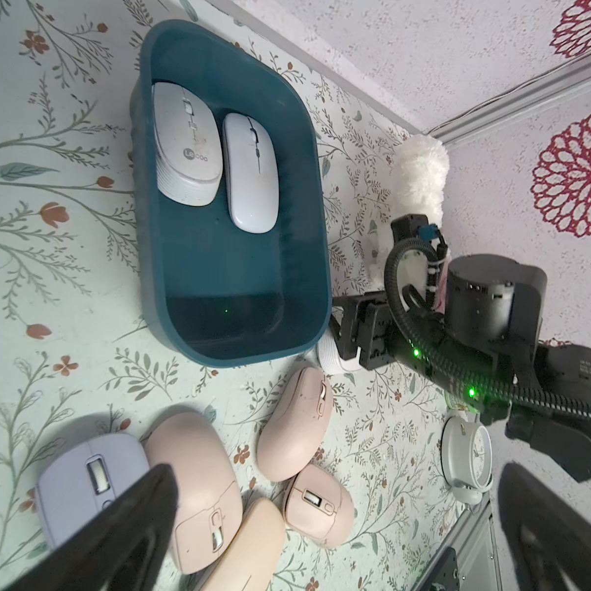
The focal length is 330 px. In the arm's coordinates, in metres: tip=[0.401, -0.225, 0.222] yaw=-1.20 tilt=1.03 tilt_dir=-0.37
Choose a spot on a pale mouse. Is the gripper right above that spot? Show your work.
Pale mouse: pixel (291, 436)
Where the gripper would land: (118, 416)
Error right in the image ≈ 0.137 m
Error up in the image ≈ -0.026 m
Image right, in the arm's axes = (cos(yaw), sin(yaw)) = (cos(-1.20), sin(-1.20)) = (0.362, -0.932)
Image up, in the arm's axes = (-sin(yaw), cos(yaw)) = (0.932, 0.362)
Move = error right × image right + error up × image up = 0.137 × (0.362, -0.932) + (-0.026) × (0.932, 0.362) = (0.025, -0.137) m
Goal = tip + move = (0.401, -0.225) + (0.025, -0.137) = (0.426, -0.362) m
Distance to move = √(0.025² + (-0.137)²) = 0.139 m
Lined up (within 0.02 m)? 0.139 ≥ 0.02, so no
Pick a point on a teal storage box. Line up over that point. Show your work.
Teal storage box: pixel (235, 290)
Where the gripper would land: (118, 416)
Error right in the image ≈ 0.083 m
Error up in the image ≈ 0.101 m
Image right, in the arm's axes = (cos(yaw), sin(yaw)) = (cos(-1.20), sin(-1.20)) = (0.362, -0.932)
Image up, in the arm's axes = (-sin(yaw), cos(yaw)) = (0.932, 0.362)
Move = error right × image right + error up × image up = 0.083 × (0.362, -0.932) + 0.101 × (0.932, 0.362) = (0.124, -0.041) m
Goal = tip + move = (0.401, -0.225) + (0.124, -0.041) = (0.525, -0.266) m
Distance to move = √(0.124² + (-0.041)²) = 0.131 m
Lined up to begin with (within 0.02 m)? 0.131 ≥ 0.02, so no
